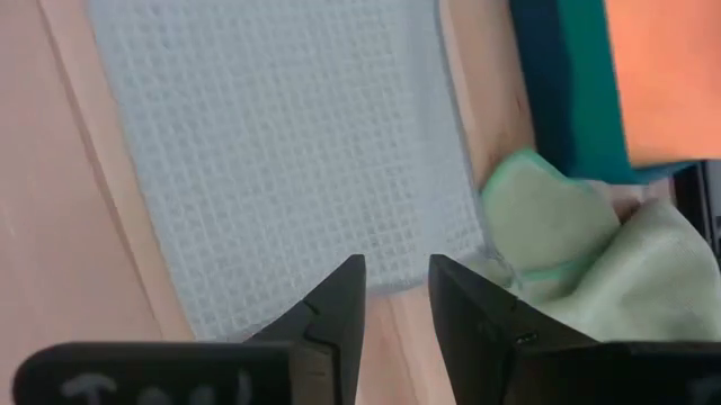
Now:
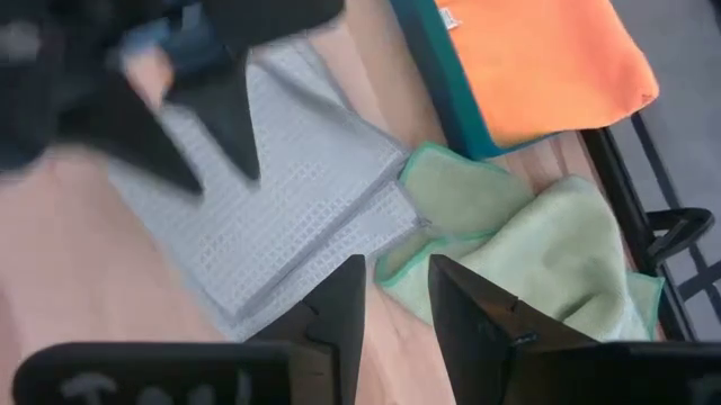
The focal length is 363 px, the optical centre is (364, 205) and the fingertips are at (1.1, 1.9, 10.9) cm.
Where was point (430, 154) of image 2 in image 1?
[524, 165]
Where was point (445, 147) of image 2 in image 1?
[541, 158]
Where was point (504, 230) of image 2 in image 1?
[593, 267]
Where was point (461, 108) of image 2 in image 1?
[585, 100]
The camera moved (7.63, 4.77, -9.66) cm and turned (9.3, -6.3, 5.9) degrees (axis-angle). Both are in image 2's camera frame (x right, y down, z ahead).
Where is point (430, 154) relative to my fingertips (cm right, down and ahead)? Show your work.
In image 1: (524, 165)
Lens distortion: small
With the camera's turn undone = (524, 165) rotated by (-9.3, 6.3, -5.9) degrees = (570, 204)
Shift in x = 570 - 430 = 140 px
Pixels from centre = 570 - 364 = 206 px
Depth = (focal length × move right - pixels from centre × move ahead) / shift = (363 × 7.63 - 206 × (-9.66)) / 140 = (2769.69 - (-1989.96)) / 140 = 4759.65 / 140 = 34.0 cm
Right of the camera = (x - centre x) × depth / focal length = (430 - 364) × 34.0 / 363 = 6.2 cm
Down from the camera = (y - centre y) × depth / focal length = (154 - 205) × 34.0 / 363 = -4.8 cm
Offset = (right, down, depth) - fingertips = (6.2, -4.8, 34.0) - (1.1, 1.9, 10.9) = (5.1, -6.7, 23.1) cm
If I closed now, would that point be between the fingertips? no
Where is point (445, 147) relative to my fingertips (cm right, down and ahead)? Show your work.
In image 1: (541, 158)
Lens distortion: small
With the camera's turn undone = (541, 158) rotated by (-9.3, 6.3, -5.9) degrees = (588, 195)
Shift in x = 588 - 445 = 143 px
Pixels from centre = 588 - 364 = 224 px
Depth = (focal length × move right - pixels from centre × move ahead) / shift = (363 × 7.63 - 224 × (-9.66)) / 143 = (2769.69 - (-2163.84)) / 143 = 4933.53 / 143 = 34.5 cm
Right of the camera = (x - centre x) × depth / focal length = (445 - 364) × 34.5 / 363 = 7.7 cm
Down from the camera = (y - centre y) × depth / focal length = (147 - 205) × 34.5 / 363 = -5.5 cm
Offset = (right, down, depth) - fingertips = (7.7, -5.5, 34.5) - (1.1, 1.9, 10.9) = (6.6, -7.4, 23.6) cm
If I closed now, would that point be between the fingertips? no
